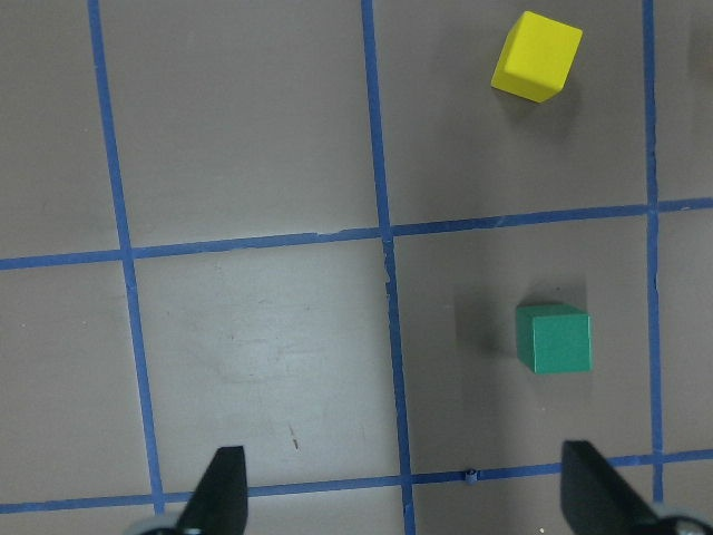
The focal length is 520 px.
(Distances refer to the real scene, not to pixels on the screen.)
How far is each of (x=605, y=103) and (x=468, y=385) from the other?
278 millimetres

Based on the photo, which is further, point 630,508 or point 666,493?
point 666,493

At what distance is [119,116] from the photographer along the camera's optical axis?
453mm

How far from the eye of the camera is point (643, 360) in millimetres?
483

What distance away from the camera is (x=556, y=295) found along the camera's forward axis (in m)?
0.475

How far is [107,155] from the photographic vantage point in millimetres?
458

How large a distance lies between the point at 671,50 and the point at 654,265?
185mm

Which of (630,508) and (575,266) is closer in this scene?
(630,508)

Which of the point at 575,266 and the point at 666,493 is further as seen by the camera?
the point at 666,493

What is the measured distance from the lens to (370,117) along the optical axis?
452 mm

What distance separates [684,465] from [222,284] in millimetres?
472

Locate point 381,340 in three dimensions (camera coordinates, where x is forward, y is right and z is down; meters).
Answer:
(0.483, 0.015, 0.069)

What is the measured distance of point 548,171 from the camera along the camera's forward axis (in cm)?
45.9

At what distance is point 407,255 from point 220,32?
9.83 inches

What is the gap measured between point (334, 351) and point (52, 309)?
0.864 ft

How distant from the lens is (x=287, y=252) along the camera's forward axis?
47.1 cm

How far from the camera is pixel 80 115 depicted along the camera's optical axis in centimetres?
45.2

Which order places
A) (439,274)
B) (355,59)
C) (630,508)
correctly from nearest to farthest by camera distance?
(630,508) → (355,59) → (439,274)

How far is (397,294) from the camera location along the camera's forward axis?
0.477 meters

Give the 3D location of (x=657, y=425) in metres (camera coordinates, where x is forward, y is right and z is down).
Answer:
(0.492, 0.277, 0.151)

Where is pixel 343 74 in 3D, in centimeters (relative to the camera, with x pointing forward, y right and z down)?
(44.7, -1.9, -16.4)

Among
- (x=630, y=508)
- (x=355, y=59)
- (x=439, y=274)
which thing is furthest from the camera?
(x=439, y=274)

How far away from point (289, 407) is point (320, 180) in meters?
0.214
